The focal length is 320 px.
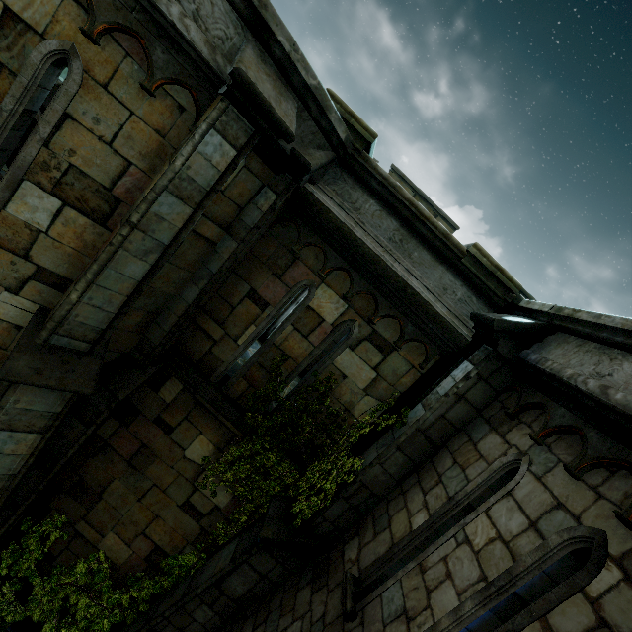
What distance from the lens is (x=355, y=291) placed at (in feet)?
16.7

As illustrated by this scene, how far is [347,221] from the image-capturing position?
15.6ft

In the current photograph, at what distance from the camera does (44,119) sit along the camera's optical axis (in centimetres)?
325

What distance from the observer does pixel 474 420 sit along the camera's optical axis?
4.28 m

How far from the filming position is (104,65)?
126 inches

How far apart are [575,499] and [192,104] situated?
17.7 feet

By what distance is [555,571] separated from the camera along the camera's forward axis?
2.43m

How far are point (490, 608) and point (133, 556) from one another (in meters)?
6.31

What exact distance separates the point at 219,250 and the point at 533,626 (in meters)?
5.12

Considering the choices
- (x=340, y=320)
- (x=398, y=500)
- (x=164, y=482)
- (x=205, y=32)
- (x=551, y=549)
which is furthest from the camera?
(x=164, y=482)

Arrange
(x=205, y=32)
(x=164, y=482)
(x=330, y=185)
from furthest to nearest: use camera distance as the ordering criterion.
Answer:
(x=164, y=482) → (x=330, y=185) → (x=205, y=32)

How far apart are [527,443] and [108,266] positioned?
5.24m

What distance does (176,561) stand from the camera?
584 cm

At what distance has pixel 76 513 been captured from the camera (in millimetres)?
5922

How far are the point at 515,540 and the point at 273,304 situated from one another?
418 cm

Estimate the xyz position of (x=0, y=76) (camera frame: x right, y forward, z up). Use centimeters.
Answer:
(-305, 305, 231)

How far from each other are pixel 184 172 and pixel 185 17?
1388mm

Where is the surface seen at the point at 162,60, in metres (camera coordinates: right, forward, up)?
(-1.59, 3.28, 2.65)

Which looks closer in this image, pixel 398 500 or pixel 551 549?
pixel 551 549

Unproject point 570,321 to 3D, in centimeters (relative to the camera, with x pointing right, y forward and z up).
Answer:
(297, 369, -6)

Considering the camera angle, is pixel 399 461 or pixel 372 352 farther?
pixel 372 352

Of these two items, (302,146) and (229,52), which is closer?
(229,52)

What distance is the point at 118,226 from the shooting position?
3.88 meters
